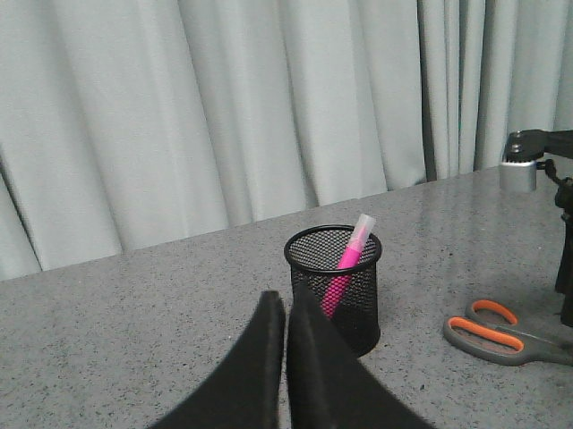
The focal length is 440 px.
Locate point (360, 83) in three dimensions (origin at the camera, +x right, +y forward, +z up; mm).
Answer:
(111, 670, 172)

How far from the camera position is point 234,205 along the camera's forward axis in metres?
0.700

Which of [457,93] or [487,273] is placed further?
[457,93]

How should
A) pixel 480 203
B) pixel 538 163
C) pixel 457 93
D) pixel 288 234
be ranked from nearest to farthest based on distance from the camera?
pixel 538 163
pixel 288 234
pixel 480 203
pixel 457 93

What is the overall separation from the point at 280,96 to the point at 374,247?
0.327 meters

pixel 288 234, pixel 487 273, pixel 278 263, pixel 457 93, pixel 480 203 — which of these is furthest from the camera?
pixel 457 93

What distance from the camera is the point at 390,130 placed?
2.528ft

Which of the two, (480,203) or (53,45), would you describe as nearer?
(53,45)

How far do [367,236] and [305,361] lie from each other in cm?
34.3

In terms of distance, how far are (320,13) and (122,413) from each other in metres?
0.539

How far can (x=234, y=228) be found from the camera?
68.7cm

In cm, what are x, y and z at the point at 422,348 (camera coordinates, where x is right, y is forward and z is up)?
(12.7, 41.7, -14.2)

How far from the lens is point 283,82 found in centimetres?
65.7

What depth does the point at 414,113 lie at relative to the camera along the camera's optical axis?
768mm

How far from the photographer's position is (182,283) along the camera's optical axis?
55.3 cm

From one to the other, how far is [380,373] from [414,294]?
0.419ft

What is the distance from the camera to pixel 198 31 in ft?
1.977

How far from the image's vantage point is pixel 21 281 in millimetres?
586

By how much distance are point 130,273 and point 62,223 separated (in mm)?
114

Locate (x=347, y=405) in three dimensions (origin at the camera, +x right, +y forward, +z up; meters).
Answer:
(0.009, 0.066, -0.031)

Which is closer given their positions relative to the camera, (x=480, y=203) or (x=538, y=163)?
(x=538, y=163)

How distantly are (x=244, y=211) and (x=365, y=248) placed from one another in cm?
31.6

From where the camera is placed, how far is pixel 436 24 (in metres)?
0.715
